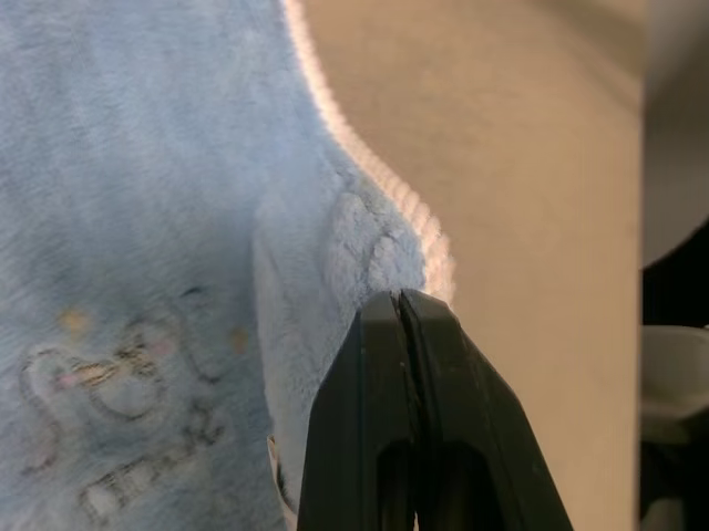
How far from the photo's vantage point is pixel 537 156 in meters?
0.225

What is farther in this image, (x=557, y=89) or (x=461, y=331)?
(x=557, y=89)

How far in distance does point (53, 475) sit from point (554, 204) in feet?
0.719

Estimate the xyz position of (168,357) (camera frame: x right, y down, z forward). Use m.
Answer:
(-0.059, 0.029, 0.139)

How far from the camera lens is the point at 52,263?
0.138 metres

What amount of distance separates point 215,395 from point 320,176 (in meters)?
0.076

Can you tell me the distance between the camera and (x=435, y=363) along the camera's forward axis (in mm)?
68

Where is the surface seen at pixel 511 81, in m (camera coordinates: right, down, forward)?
(0.093, -0.111, 0.259)

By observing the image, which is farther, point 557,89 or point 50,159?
point 557,89

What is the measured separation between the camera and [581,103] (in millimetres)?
261

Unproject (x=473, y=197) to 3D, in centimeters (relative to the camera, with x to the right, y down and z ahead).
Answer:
(5.4, -3.2, 19.8)

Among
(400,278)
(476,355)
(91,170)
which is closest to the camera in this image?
(476,355)

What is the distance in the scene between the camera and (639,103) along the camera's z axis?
0.898ft

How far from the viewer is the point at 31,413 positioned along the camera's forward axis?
0.124 meters

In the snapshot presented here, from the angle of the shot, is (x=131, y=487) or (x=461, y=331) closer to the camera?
(x=461, y=331)

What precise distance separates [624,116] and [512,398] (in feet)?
0.866

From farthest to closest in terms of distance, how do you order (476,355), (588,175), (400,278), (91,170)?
(588,175) > (91,170) > (400,278) > (476,355)

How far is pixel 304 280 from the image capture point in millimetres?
128

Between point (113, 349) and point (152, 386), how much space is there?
17 millimetres

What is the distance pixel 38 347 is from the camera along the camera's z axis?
13.0 cm

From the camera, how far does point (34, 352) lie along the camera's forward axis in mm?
129

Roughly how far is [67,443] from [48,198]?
0.077m
